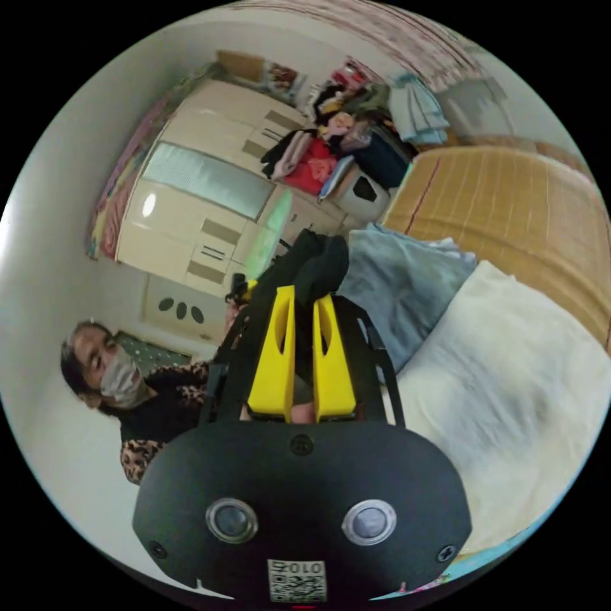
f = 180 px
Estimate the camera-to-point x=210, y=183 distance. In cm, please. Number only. 132
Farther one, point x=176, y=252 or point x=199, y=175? point x=176, y=252
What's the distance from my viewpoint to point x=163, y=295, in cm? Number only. 232
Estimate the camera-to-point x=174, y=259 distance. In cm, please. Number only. 156
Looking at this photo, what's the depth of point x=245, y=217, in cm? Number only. 158
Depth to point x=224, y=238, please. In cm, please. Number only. 162
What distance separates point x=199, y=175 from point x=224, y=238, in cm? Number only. 71
